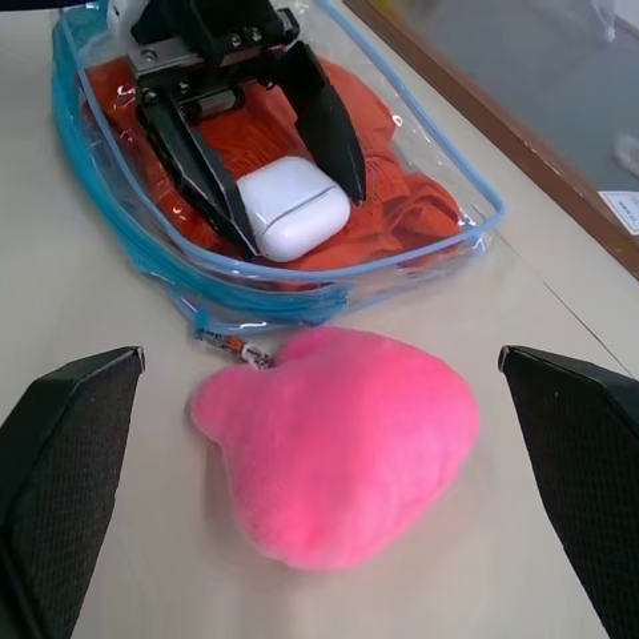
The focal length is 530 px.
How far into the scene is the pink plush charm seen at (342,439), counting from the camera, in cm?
Depth: 15.5 cm.
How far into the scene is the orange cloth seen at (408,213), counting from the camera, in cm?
Depth: 26.9 cm.
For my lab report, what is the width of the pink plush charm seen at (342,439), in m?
Roughly 0.086 m.
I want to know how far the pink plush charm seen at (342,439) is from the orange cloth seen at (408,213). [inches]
I'd say 6.0 in.
